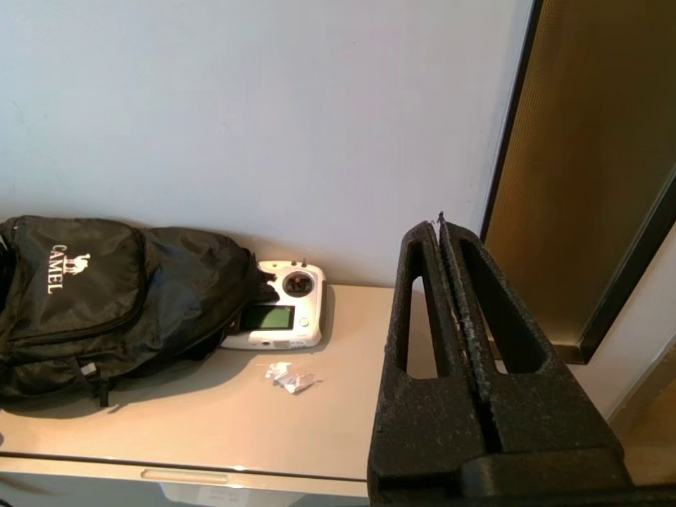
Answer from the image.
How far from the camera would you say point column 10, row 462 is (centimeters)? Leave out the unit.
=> 69.1
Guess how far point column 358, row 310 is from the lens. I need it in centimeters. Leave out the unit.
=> 84.3
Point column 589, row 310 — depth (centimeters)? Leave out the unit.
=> 96.0
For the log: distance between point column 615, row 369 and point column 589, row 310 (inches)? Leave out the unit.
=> 9.9
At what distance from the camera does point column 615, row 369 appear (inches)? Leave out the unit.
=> 42.7
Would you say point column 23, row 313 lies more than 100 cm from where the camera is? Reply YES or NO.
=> NO
